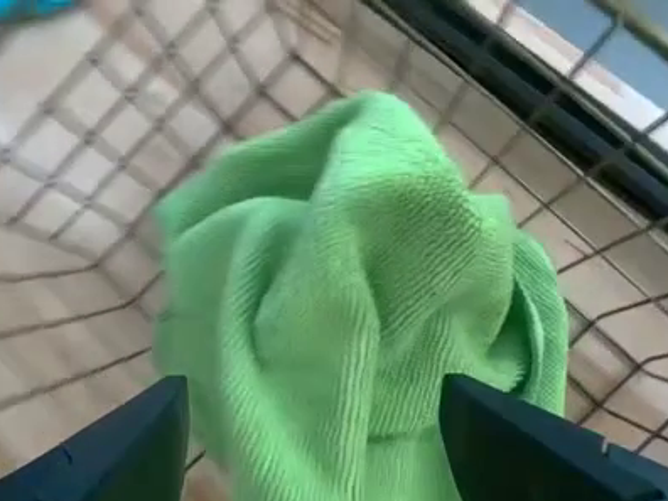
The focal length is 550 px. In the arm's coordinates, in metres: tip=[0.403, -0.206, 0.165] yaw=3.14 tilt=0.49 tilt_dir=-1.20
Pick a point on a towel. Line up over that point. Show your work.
Towel: at (361, 321)
Spot straight below the gripper: (340, 383)
Offset right in the image ~ 0.007 m
Offset up in the image ~ 0.018 m
Image right, in the arm's axes = (cos(yaw), sin(yaw)) = (cos(3.14), sin(3.14)) = (-1.000, 0.002)
Image up, in the arm's axes = (-sin(yaw), cos(yaw)) = (-0.002, -1.000)
Move = offset right * image right + offset up * image up = 0.007 * (-1.000, 0.002) + 0.018 * (-0.002, -1.000) = (-0.007, -0.018) m
Target = tip + move = (0.403, -0.206) + (-0.007, -0.018) = (0.396, -0.224) m
Distance to move = sqrt((-0.007)**2 + (-0.018)**2) = 0.019 m
Lined up to begin with (within 0.02 m)? 0.019 < 0.02, so yes
